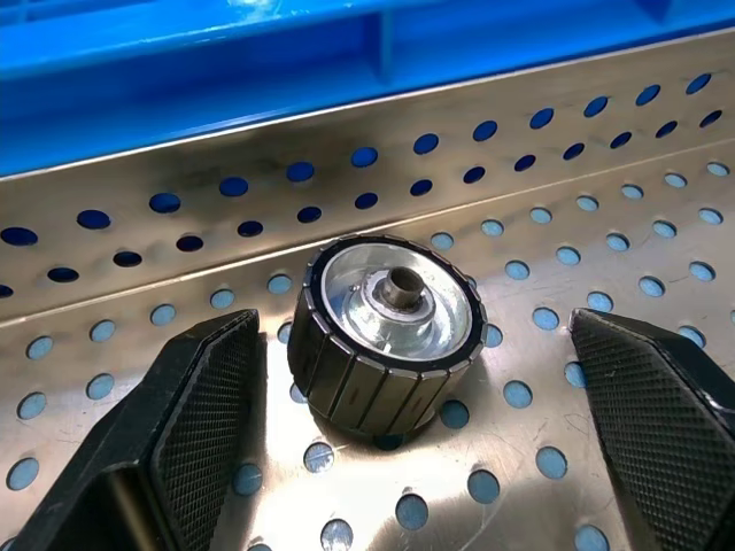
| the roller at [388, 334] depth from viewpoint (cm) | 8.1 |
| the point at [527, 410] camera range (cm) | 9.8 |
| distance camera to the point at [631, 434] (cm) | 8.0 |
| dist the roller at [388, 334] to the point at [265, 185] (cm) | 4.4 |
| the point at [261, 209] depth from viewpoint (cm) | 10.4 |
| greater camera distance (the point at [265, 185], the point at [663, 118]) | point at [663, 118] |
| depth reading for the point at [248, 154] (cm) | 9.0 |
| lens-to-point at [128, 370] distance (cm) | 9.9 |
